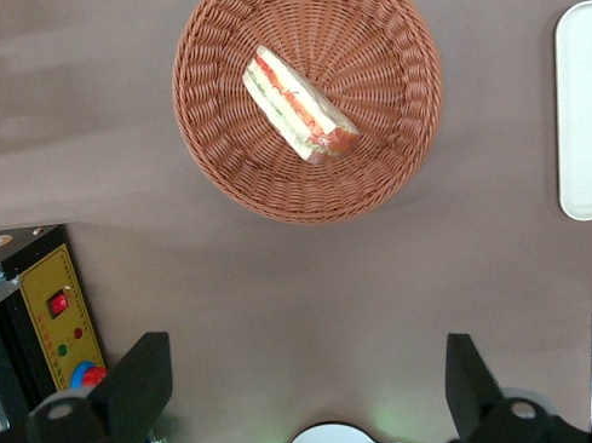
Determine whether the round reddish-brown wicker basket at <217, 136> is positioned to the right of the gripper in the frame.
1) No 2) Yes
1

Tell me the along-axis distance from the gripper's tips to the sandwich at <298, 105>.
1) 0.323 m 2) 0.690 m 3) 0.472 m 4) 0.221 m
1

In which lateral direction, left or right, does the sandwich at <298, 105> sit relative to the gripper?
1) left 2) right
1

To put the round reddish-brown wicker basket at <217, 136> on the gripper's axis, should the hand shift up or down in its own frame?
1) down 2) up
2

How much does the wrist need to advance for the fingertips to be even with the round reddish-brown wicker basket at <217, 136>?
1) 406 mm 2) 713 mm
1

